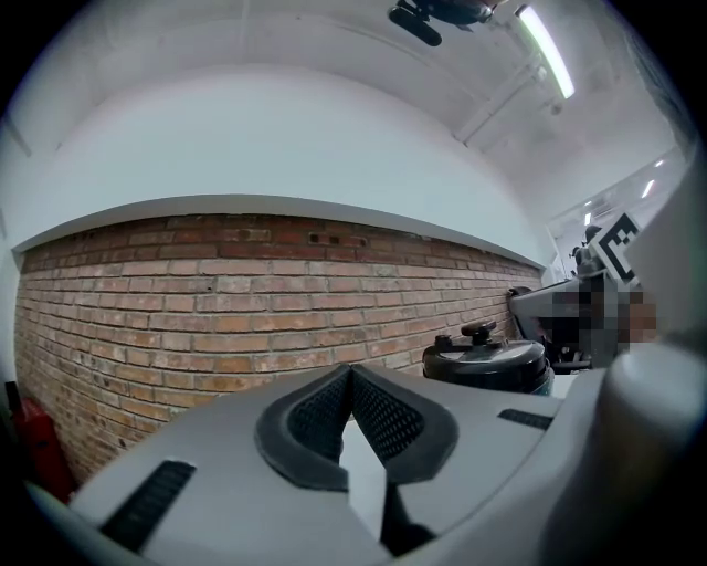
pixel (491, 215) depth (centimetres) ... 94.4
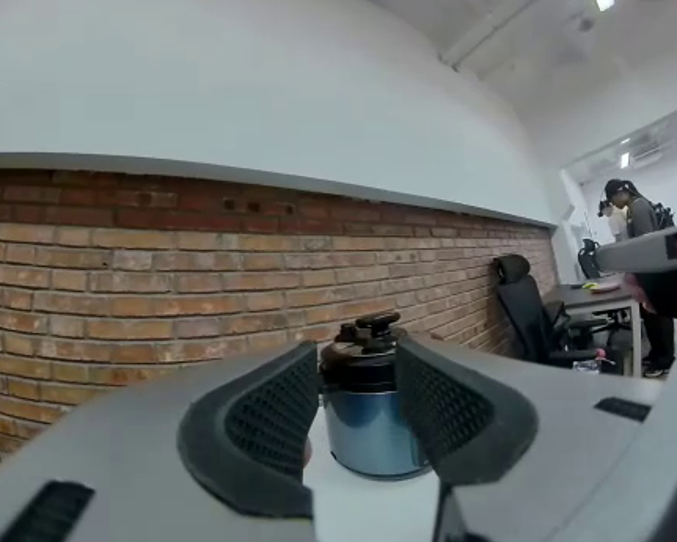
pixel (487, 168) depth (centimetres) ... 128.0
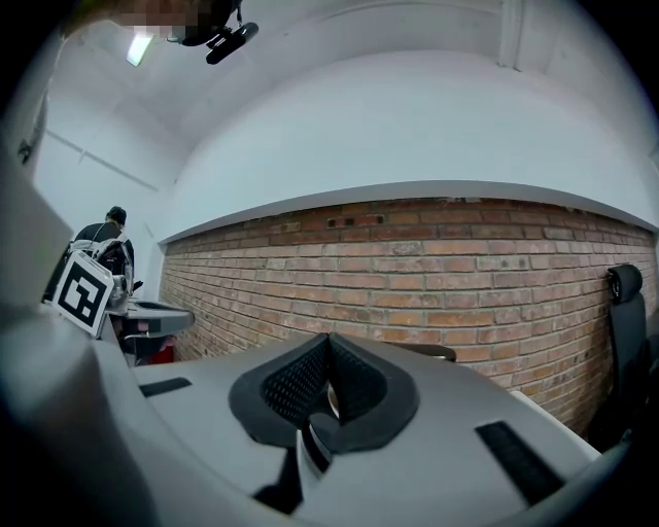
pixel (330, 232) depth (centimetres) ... 62.3
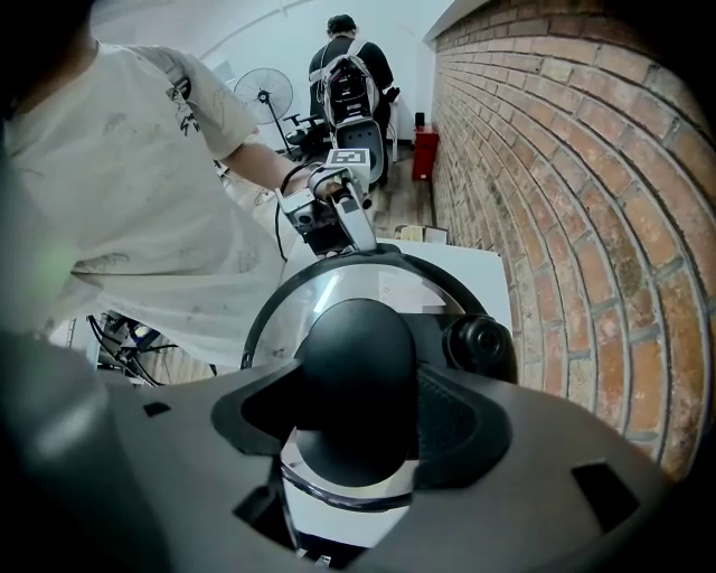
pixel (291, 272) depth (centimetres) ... 43.6
